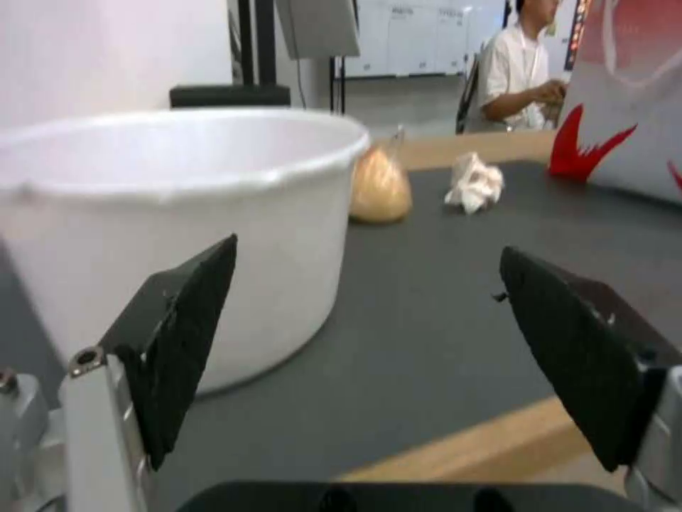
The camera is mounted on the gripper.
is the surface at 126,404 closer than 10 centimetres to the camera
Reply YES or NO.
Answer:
YES
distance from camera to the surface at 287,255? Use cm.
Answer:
Approximately 16.5 centimetres.
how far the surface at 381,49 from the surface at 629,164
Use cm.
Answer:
Around 262.5 centimetres, point to point.
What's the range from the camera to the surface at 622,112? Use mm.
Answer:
Approximately 428 millimetres.
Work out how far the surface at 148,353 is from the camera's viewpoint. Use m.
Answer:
Estimated at 0.076 metres.
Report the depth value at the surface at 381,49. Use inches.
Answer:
It's 109.7 inches away.
